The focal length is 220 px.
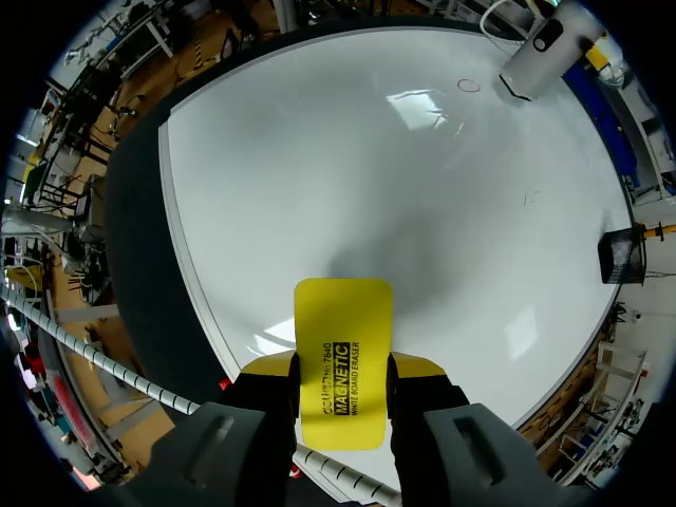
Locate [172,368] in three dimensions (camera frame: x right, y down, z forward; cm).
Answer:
(-18.4, 11.8, 16.5)

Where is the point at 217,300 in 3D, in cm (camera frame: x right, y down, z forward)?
(-11.0, 3.6, 16.9)

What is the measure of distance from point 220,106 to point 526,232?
0.364m

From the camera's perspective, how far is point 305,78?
0.184 meters

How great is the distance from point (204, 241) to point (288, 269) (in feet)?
0.282

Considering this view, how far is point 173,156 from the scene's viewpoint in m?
0.179

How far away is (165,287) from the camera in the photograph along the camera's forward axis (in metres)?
0.170

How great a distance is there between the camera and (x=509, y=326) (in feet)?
0.547

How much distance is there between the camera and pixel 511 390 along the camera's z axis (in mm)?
162

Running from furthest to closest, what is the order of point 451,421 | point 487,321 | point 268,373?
point 487,321 > point 268,373 > point 451,421

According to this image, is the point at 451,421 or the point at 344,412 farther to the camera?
the point at 344,412

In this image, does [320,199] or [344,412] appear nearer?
[344,412]

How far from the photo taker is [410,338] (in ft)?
0.547

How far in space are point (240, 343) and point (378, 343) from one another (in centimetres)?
13.1

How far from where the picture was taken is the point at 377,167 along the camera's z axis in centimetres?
17.6

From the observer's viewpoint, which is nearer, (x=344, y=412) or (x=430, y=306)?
(x=344, y=412)

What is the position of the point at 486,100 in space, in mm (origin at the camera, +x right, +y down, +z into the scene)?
(180, -199, 183)

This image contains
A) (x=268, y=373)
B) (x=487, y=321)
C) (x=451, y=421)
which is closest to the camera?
(x=451, y=421)

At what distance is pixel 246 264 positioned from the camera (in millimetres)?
171

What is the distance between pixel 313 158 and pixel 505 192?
0.191 m

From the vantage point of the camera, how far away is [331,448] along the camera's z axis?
88mm

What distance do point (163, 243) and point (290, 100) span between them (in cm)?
19.6

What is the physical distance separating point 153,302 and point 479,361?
33.3 centimetres
